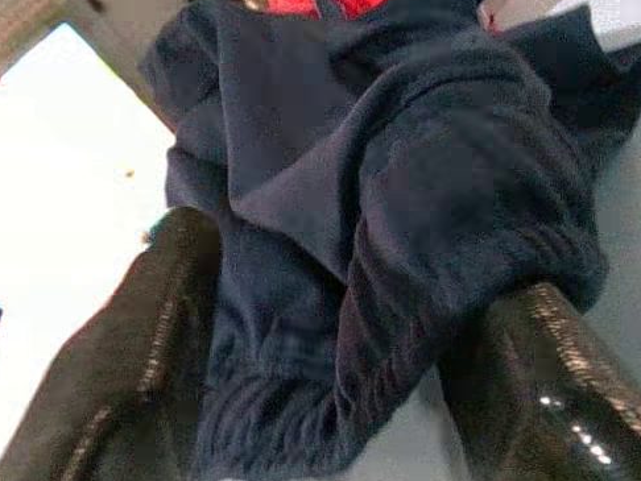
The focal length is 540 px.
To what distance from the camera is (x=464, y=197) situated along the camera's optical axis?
80mm

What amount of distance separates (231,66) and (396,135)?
5.06 inches

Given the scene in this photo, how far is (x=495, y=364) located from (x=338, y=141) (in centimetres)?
7.1

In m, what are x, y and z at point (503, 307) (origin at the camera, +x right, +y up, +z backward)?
(0.023, -0.008, -0.069)

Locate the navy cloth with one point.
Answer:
(388, 158)

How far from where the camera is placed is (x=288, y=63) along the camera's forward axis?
0.226 metres

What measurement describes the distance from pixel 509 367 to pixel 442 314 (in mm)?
10

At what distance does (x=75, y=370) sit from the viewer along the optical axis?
60 millimetres

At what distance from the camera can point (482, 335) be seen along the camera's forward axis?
0.228 ft

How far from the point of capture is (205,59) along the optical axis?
24.1 cm

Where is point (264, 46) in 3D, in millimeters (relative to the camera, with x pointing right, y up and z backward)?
(-25, 86, -232)

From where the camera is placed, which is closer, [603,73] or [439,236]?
[439,236]

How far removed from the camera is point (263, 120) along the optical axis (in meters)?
0.208

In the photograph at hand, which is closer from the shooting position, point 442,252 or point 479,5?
point 442,252

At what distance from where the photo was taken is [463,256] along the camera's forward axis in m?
0.074

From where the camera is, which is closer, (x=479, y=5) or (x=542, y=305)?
(x=542, y=305)

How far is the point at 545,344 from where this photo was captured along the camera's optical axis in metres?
0.065

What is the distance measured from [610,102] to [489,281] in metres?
0.195
